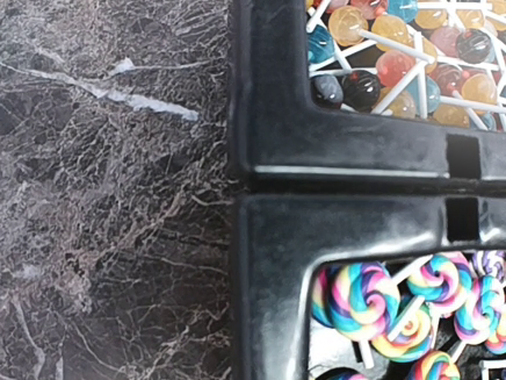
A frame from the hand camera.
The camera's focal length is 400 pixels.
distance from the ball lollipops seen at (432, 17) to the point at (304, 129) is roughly 12.0 cm
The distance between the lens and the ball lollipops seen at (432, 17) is 13.6 cm.
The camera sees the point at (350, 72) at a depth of 12.5 cm.
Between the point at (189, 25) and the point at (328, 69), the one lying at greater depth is the point at (189, 25).
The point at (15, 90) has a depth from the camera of 16.0 cm.
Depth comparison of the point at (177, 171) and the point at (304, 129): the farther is the point at (177, 171).
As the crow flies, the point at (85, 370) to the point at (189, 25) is 16.0 cm.
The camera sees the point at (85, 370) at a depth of 15.1 cm.
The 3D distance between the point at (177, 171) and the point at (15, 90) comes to 8.9 cm.
